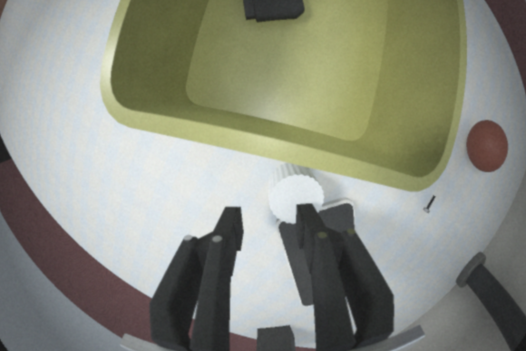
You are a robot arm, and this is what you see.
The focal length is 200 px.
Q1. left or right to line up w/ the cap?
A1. It's right for the cap.

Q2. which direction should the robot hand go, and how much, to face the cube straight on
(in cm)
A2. 2 cm to the right and 23 cm down to line up with the cube.

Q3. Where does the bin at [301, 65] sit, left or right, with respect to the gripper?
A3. It's right for the bin.

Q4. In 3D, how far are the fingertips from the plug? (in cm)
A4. That's about 15 cm.

